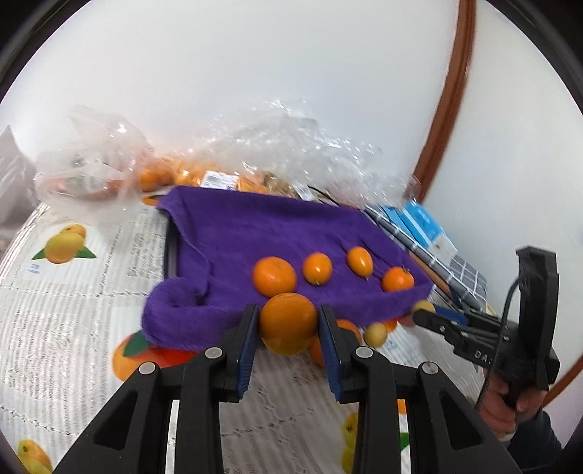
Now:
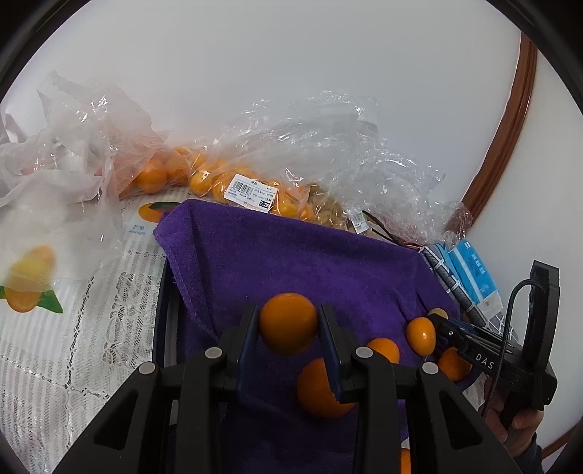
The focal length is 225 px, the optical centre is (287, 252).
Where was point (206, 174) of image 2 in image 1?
[186, 173]
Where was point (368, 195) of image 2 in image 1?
[314, 174]
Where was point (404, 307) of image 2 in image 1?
[346, 247]
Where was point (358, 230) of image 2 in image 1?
[306, 200]
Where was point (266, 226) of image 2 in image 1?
[231, 198]
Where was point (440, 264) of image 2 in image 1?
[380, 217]
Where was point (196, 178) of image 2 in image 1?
[180, 177]
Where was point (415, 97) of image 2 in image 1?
[347, 90]
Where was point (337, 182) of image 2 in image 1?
[286, 167]
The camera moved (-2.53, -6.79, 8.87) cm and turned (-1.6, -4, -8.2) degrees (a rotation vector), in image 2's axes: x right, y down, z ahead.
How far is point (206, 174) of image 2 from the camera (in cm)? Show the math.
In image 1: (186, 173)
Lens distortion: too large to triangulate
Estimated depth ≈ 25.0 cm
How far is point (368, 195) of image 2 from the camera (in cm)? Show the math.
In image 1: (314, 174)
Lens distortion: too large to triangulate
Estimated depth ≈ 35.4 cm
